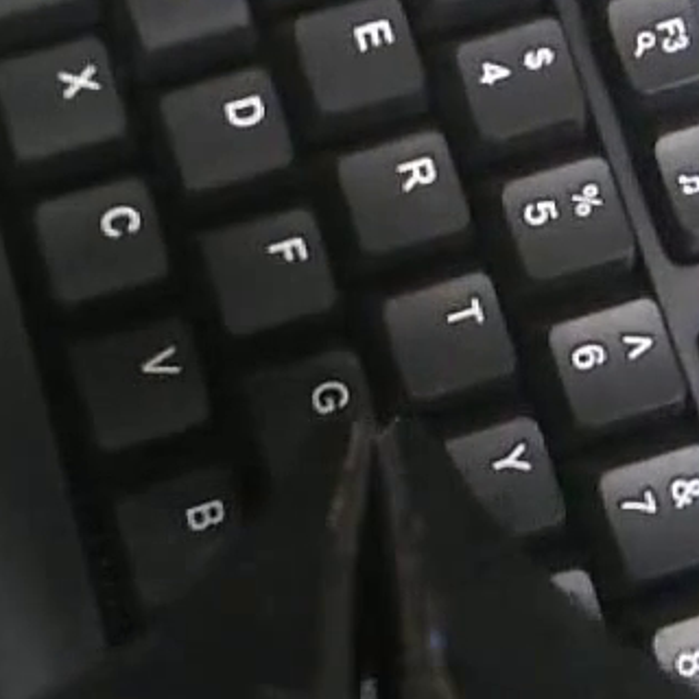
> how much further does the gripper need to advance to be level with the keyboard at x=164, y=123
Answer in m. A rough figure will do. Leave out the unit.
0.03
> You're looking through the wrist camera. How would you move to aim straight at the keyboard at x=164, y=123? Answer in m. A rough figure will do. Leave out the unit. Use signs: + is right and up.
[-0.03, 0.04]
